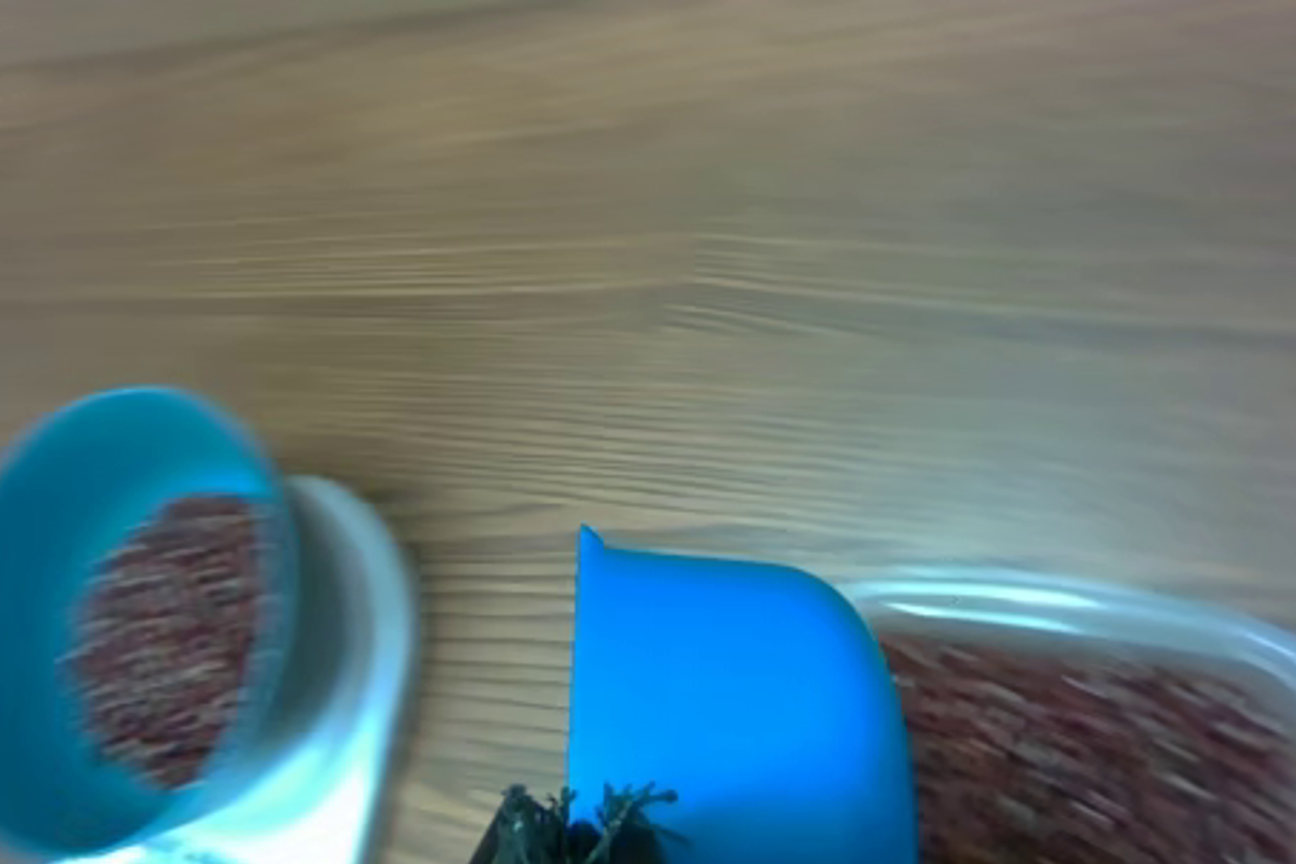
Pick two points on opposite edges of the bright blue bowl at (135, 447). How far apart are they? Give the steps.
True size ≈ 16.7 cm
Edges: (65, 852), (158, 390)
Size in pixels = √((158 − 65)² + (852 − 390)²) = 471 px
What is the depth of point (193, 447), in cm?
37.5
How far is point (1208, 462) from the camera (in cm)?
30.7
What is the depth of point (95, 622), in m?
0.385
